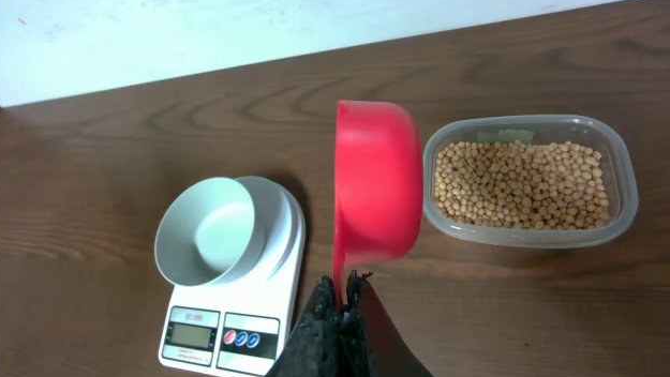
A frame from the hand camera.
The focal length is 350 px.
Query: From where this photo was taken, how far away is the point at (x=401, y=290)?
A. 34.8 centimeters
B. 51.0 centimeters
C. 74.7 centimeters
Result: A. 34.8 centimeters
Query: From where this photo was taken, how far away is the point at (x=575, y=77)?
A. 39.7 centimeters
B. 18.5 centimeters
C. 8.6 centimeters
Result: A. 39.7 centimeters
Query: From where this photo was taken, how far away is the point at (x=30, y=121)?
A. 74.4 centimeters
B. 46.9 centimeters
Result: A. 74.4 centimeters
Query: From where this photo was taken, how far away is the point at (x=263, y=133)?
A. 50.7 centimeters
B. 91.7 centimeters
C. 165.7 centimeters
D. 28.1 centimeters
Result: A. 50.7 centimeters
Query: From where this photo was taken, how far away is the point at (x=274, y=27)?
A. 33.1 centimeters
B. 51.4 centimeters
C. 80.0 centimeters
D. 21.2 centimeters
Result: B. 51.4 centimeters
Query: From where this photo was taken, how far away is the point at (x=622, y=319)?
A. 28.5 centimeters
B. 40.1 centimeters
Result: A. 28.5 centimeters
